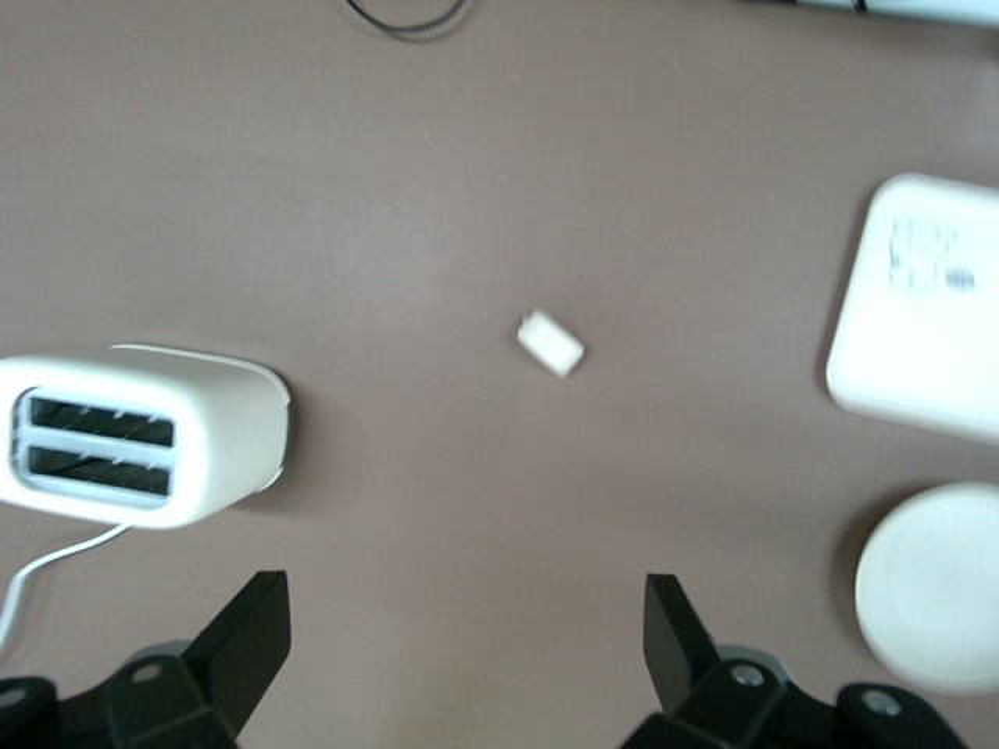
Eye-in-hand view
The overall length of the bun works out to 6.9 cm.
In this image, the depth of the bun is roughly 58.4 cm.
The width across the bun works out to 4.1 cm.
